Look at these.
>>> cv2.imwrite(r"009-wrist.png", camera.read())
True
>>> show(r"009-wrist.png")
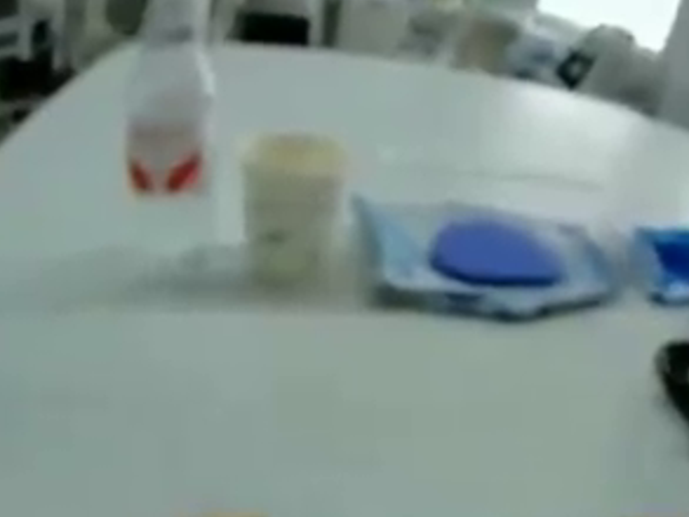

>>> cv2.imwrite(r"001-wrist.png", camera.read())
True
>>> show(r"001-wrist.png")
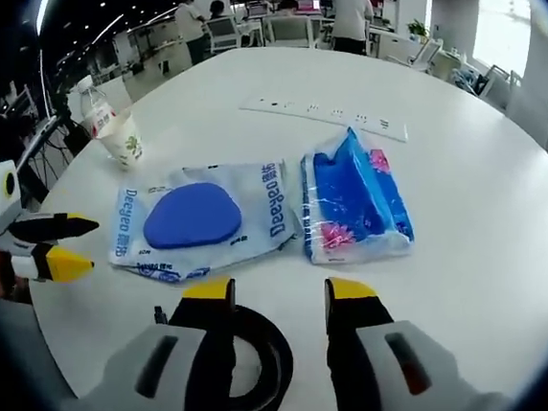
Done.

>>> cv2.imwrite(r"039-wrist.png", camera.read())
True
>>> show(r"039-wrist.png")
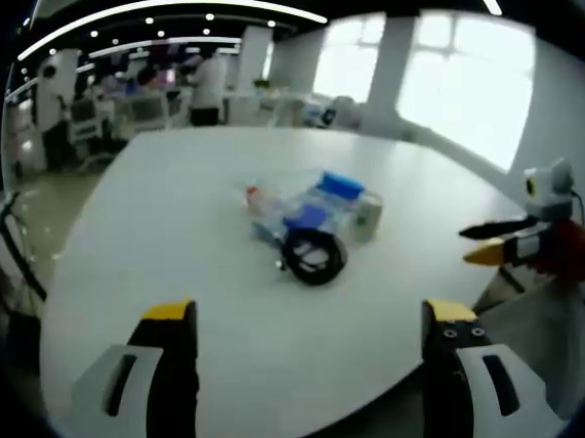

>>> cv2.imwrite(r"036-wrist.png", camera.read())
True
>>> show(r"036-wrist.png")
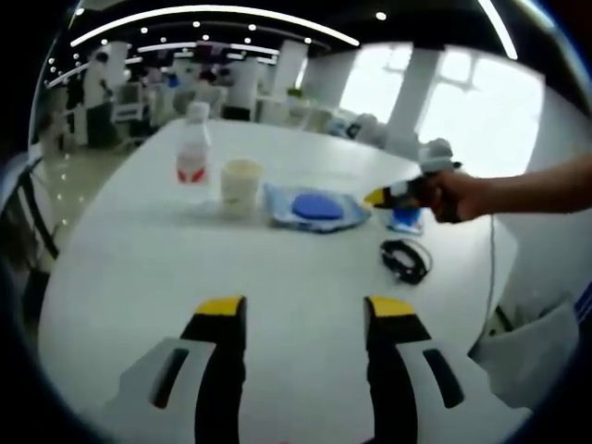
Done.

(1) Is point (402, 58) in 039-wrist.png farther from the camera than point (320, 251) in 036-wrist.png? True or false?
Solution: true
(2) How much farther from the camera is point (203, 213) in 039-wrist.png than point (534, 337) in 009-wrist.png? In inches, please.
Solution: 3.9 in
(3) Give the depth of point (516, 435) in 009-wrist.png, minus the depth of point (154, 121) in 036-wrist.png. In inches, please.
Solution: -73.5 in
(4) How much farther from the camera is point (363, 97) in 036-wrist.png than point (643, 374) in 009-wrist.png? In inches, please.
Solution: 120.6 in
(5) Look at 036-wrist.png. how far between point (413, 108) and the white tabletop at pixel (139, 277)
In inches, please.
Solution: 128.4 in
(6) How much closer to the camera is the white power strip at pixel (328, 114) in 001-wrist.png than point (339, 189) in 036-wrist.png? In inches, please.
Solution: 8.2 in
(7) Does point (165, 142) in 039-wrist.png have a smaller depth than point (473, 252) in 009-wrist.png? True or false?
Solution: false
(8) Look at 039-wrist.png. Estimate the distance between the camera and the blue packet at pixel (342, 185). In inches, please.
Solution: 21.1 in
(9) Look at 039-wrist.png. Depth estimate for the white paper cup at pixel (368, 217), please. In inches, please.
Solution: 15.4 in
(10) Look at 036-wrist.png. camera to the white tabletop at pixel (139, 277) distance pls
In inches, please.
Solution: 6.6 in
